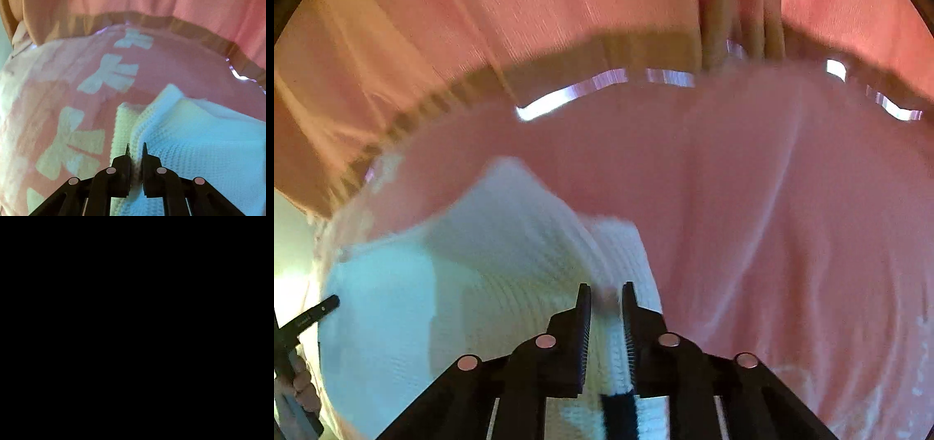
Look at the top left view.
Which is further into the scene, point (66,37) or the pink blanket at (156,80)?
Answer:
point (66,37)
Camera-to-point (93,73) range? A rough figure will do.
Answer:
22 centimetres
Identify the one closer to the camera: point (193,83) or point (102,159).
Answer:
point (102,159)
Give me the range from the camera to point (204,196). A rough figure will do.
Answer:
5 centimetres
